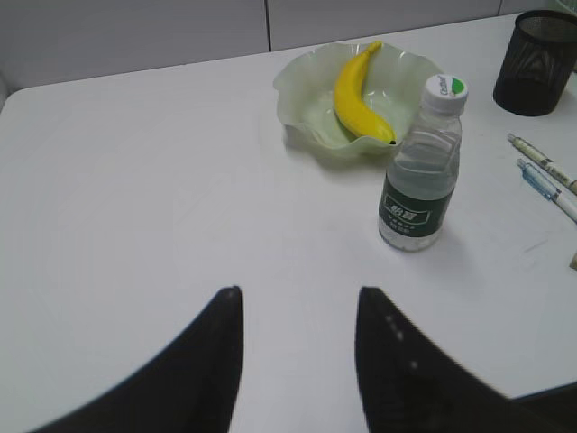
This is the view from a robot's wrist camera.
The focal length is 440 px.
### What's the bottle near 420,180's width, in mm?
Something like 49 mm.

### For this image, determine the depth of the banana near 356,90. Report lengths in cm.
Its depth is about 54.9 cm.

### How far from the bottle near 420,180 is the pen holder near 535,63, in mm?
It's about 294 mm.

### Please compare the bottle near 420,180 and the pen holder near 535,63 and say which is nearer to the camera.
The bottle is closer.

